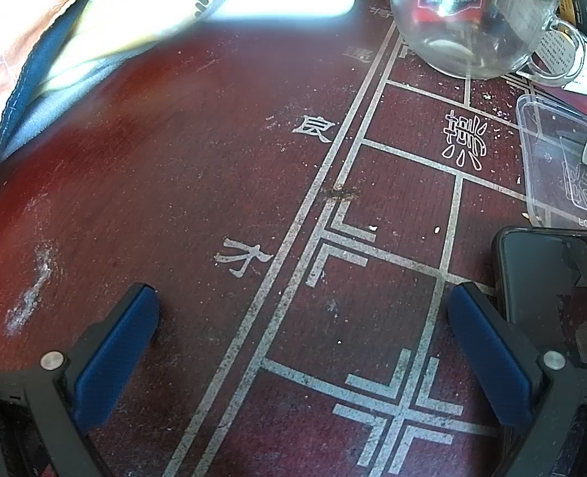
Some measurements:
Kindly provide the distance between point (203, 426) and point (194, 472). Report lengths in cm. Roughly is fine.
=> 2 centimetres
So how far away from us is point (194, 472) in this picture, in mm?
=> 88 millimetres
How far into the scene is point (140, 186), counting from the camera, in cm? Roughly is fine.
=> 14 centimetres
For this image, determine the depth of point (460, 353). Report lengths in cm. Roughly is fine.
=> 10 centimetres
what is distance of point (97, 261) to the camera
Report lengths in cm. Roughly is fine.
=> 12 centimetres
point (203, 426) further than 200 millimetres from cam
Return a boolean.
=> false
